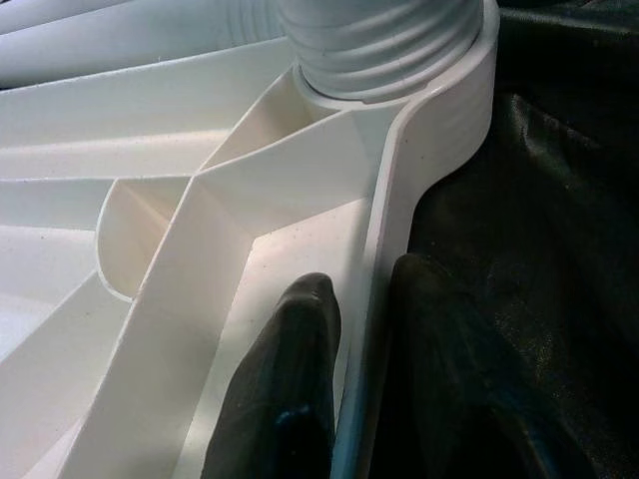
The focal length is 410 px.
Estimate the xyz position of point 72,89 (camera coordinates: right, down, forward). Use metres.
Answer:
(-0.127, -0.078, 0.208)

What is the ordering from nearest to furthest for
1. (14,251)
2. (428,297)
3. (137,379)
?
(428,297), (137,379), (14,251)

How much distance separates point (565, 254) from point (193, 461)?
12.0 centimetres

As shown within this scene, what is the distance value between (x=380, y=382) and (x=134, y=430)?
6.5 cm

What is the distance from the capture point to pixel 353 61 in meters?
0.109

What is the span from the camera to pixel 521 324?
0.106m

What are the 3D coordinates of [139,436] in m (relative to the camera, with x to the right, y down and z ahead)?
(-0.047, 0.051, 0.105)

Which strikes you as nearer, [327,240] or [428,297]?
[428,297]

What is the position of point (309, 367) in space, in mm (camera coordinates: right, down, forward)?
(-2, 20, 65)

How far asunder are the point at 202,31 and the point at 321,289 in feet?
0.547

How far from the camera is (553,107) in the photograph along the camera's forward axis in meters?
0.138

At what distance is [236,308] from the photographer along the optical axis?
14.0 cm

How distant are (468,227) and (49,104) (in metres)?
0.229

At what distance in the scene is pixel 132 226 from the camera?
149 mm

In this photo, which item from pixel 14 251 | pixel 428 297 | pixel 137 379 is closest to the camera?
pixel 428 297

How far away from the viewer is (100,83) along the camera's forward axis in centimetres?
19.9

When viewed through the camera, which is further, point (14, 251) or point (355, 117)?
point (14, 251)

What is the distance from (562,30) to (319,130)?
93mm

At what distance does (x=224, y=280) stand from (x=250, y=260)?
0.013 metres

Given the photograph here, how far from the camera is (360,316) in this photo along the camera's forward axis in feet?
0.273

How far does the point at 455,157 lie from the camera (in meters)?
0.131

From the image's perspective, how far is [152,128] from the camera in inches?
8.51
